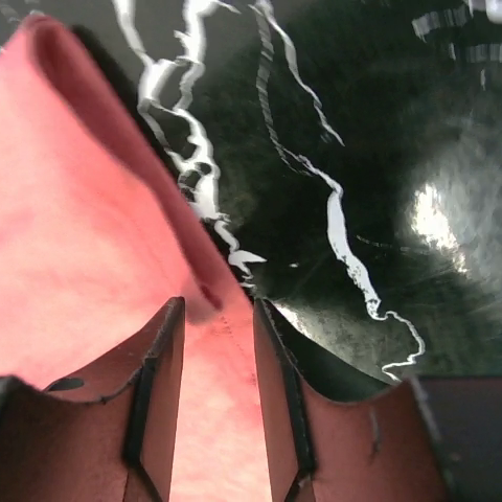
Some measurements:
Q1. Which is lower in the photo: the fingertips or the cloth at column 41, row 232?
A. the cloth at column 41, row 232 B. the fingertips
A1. B.

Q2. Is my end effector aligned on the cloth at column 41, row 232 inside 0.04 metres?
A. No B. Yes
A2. A.

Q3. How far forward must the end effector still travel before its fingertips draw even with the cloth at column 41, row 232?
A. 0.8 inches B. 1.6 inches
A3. B.

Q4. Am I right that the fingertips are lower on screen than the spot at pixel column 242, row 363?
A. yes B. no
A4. B.

